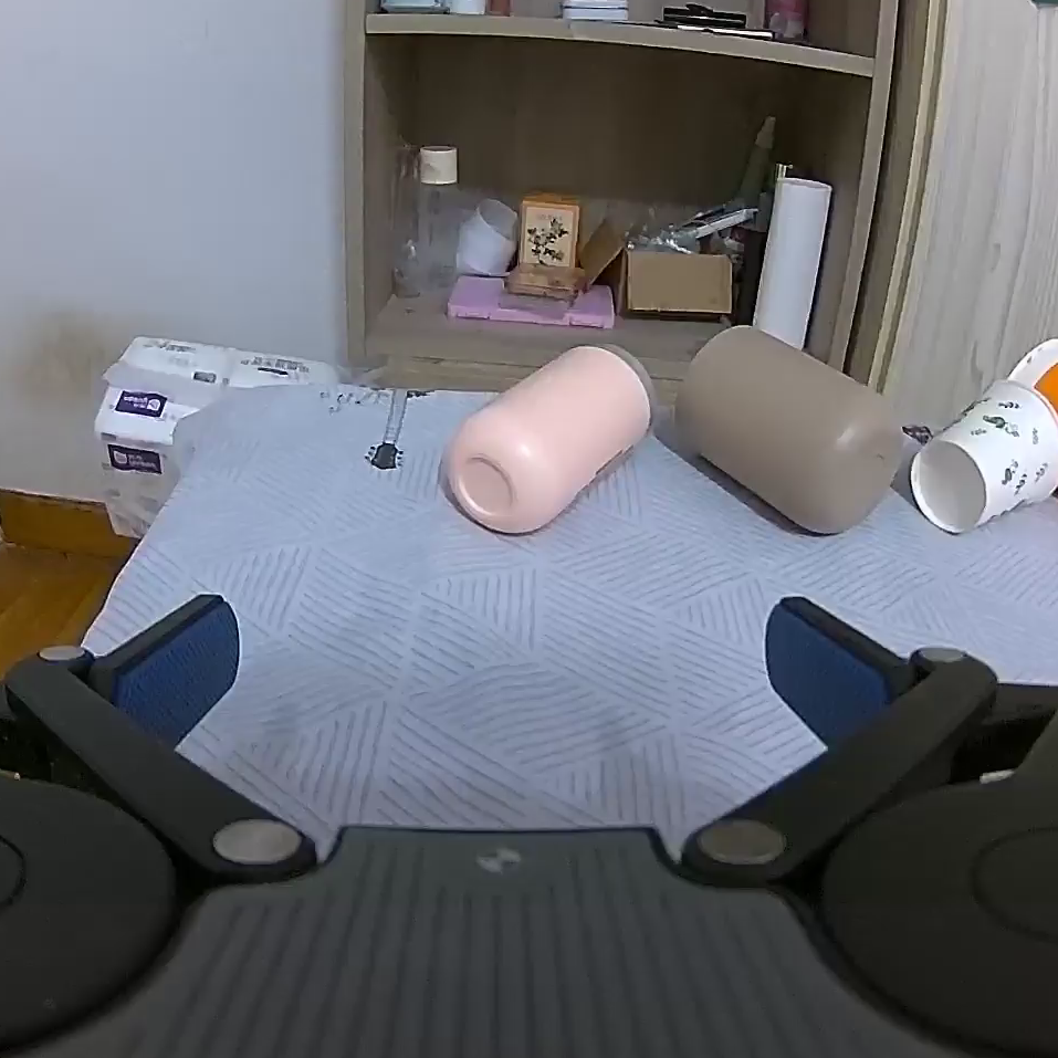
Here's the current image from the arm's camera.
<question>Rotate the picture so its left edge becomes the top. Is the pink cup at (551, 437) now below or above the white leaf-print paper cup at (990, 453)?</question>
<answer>Above</answer>
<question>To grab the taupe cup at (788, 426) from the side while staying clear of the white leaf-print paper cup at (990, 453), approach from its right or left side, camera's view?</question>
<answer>Left</answer>
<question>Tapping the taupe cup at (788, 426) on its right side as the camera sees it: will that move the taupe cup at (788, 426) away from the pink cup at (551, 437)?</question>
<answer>No</answer>
